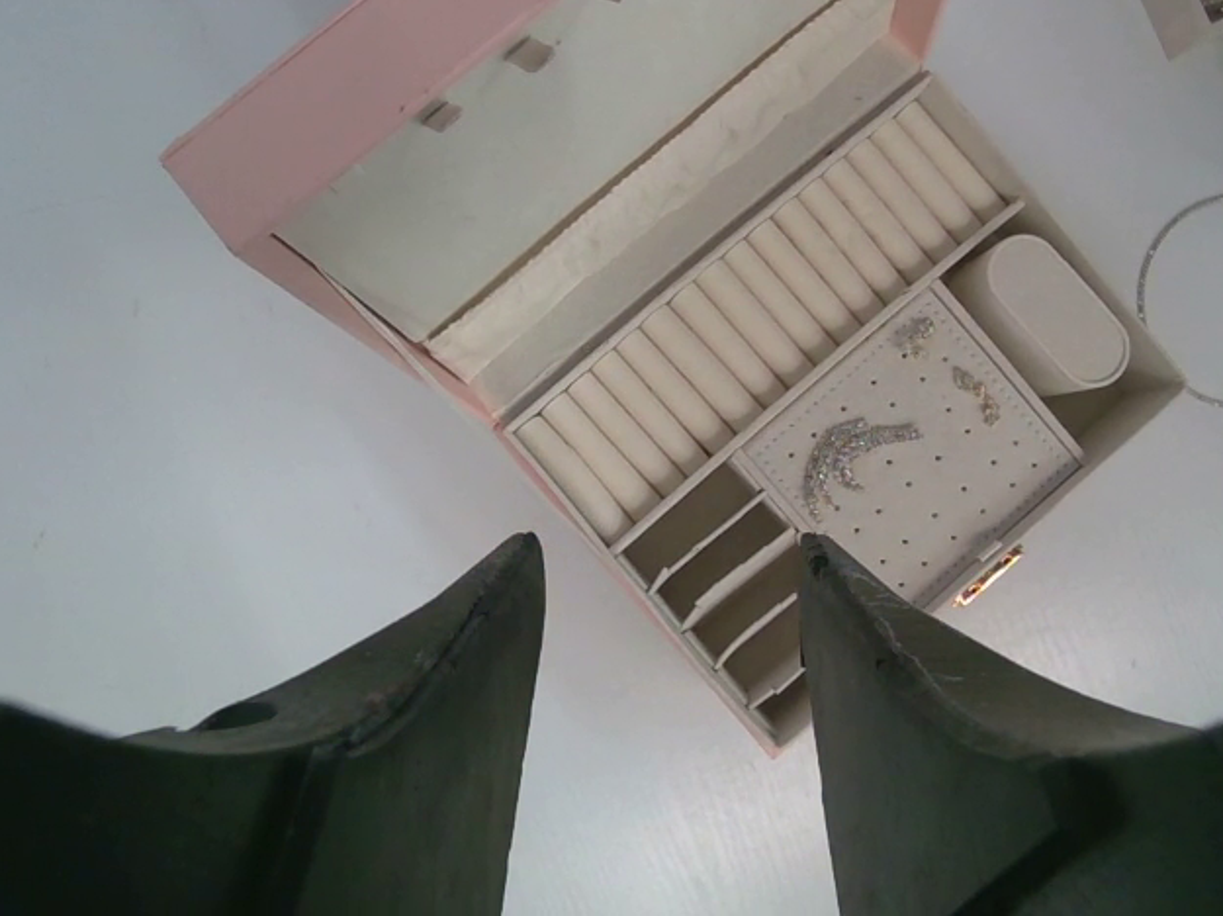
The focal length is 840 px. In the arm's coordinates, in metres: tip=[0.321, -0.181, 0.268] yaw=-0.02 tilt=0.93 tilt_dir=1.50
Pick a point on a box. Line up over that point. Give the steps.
Box: at (629, 192)
Where the gripper would land: (642, 518)
Error right in the picture ~ -0.005 m
Error up in the picture ~ 0.115 m
Picture right, in the arm's axes = (cos(yaw), sin(yaw)) = (cos(-0.02), sin(-0.02)) = (1.000, -0.020)
Picture up, in the arm's axes = (-sin(yaw), cos(yaw)) = (0.020, 1.000)
Move = error right * picture right + error up * picture up = -0.005 * (1.000, -0.020) + 0.115 * (0.020, 1.000) = (-0.003, 0.115) m
Goal = tip + move = (0.321, -0.181) + (-0.003, 0.115) = (0.318, -0.066) m
Length of the move = sqrt((-0.003)**2 + 0.115**2) = 0.115 m
Lined up before moving (within 0.02 m)? 0.115 >= 0.02, so no
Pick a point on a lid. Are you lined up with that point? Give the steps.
Lid: at (1055, 310)
Where the gripper would land: (642, 518)
Error right in the picture ~ 0.164 m
Error up in the picture ~ 0.082 m
Picture right, in the arm's axes = (cos(yaw), sin(yaw)) = (cos(-0.02), sin(-0.02)) = (1.000, -0.020)
Picture up, in the arm's axes = (-sin(yaw), cos(yaw)) = (0.020, 1.000)
Move = error right * picture right + error up * picture up = 0.164 * (1.000, -0.020) + 0.082 * (0.020, 1.000) = (0.166, 0.079) m
Goal = tip + move = (0.321, -0.181) + (0.166, 0.079) = (0.487, -0.102) m
Length of the move = sqrt(0.166**2 + 0.079**2) = 0.184 m
Lined up (within 0.02 m)? 0.184 >= 0.02, so no
